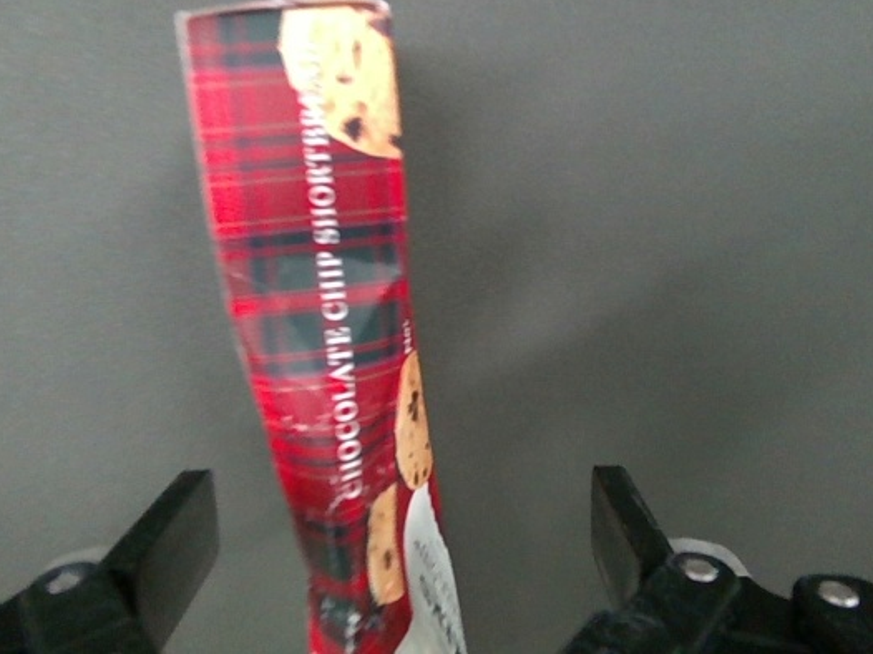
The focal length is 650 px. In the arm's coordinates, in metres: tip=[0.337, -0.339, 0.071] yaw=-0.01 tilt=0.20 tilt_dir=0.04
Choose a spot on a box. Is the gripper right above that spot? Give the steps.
Box: at (317, 289)
Where the gripper would land: (398, 470)
Error right in the image ≈ -0.019 m
Error up in the image ≈ 0.054 m
Image right, in the arm's axes = (cos(yaw), sin(yaw)) = (cos(-0.01), sin(-0.01)) = (1.000, -0.010)
Image up, in the arm's axes = (-sin(yaw), cos(yaw)) = (0.010, 1.000)
Move = error right · image right + error up · image up = -0.019 · (1.000, -0.010) + 0.054 · (0.010, 1.000) = (-0.018, 0.054) m
Goal = tip + move = (0.337, -0.339) + (-0.018, 0.054) = (0.319, -0.285) m
Distance to move = √((-0.018)² + 0.054²) = 0.057 m
Lined up (within 0.02 m)? 0.057 ≥ 0.02, so no
